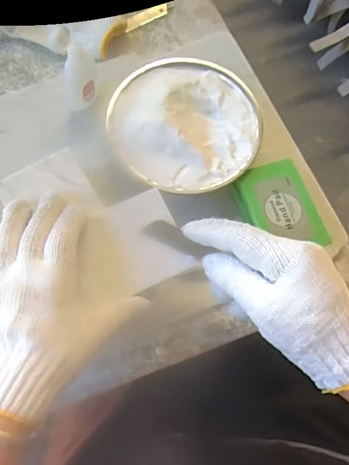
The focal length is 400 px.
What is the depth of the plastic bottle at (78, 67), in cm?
40.5
